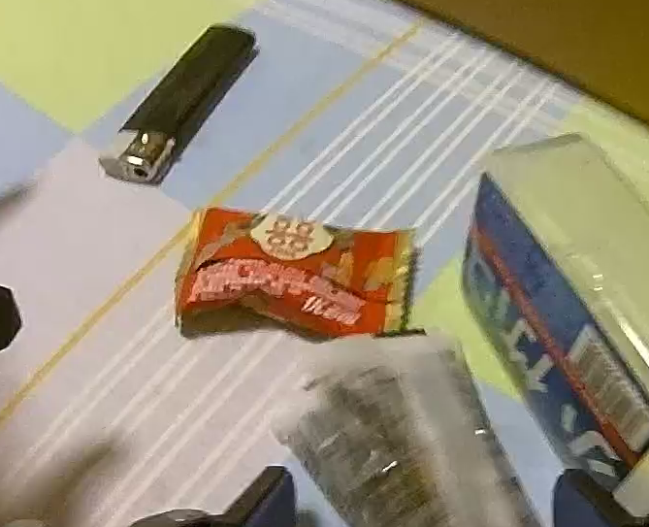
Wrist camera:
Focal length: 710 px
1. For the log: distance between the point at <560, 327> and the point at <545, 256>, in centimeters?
roughly 1.6 cm
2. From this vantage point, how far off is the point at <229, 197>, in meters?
roughly 0.243 m
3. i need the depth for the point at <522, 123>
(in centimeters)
roughly 25.5 cm
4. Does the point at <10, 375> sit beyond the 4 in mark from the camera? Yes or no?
yes
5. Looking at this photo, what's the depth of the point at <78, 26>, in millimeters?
roughly 316 mm
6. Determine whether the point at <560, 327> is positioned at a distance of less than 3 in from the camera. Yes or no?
no
